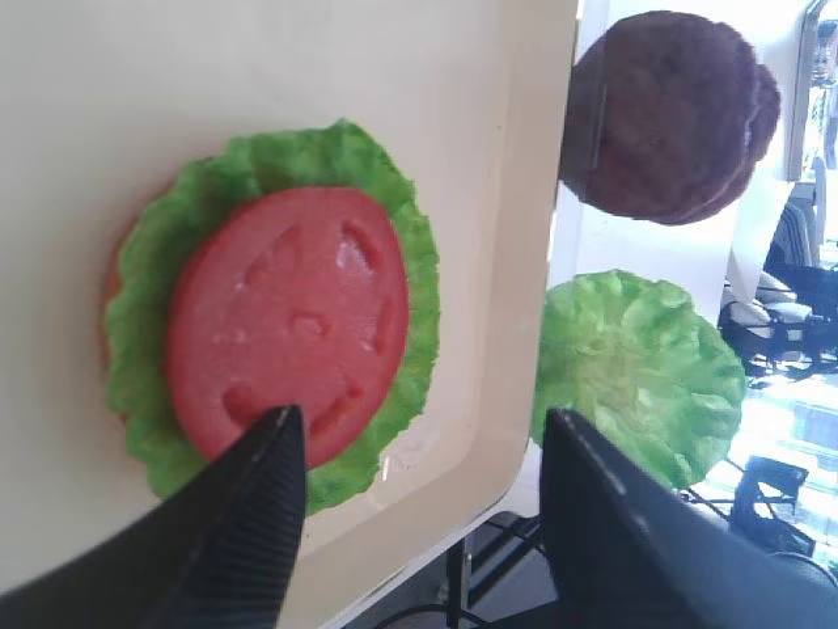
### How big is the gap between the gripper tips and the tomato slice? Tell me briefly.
It measures 62 millimeters.

